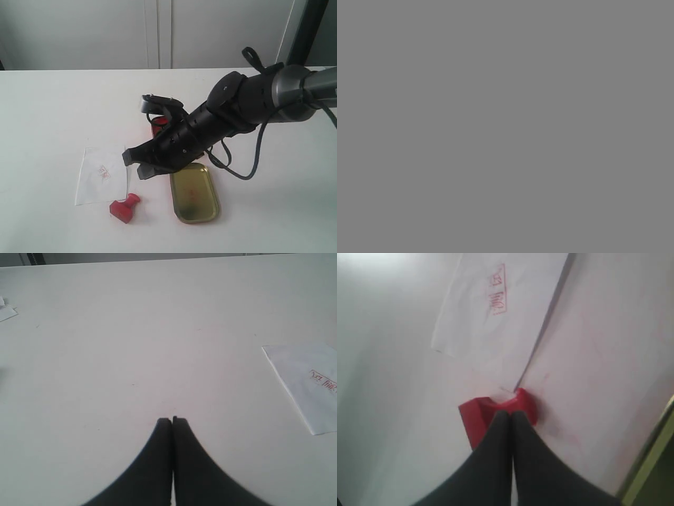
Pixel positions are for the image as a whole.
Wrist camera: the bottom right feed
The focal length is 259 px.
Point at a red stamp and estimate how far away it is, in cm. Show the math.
Location: (478, 416)
Edges: (464, 427), (535, 400)
Size in pixels = √((535 − 464)² + (427 − 400)²) = 76 px
Physical size ≈ 5.5 cm
Depth = focal length × physical size ÷ size in pixels = 259 × 5.5 ÷ 76 = 18.7 cm
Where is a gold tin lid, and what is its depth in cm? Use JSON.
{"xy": [653, 463], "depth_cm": 15.1}
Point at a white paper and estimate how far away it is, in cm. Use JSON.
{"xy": [495, 316], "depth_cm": 21.6}
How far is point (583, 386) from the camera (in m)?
0.178
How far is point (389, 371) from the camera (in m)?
0.275
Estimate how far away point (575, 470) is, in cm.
17.6
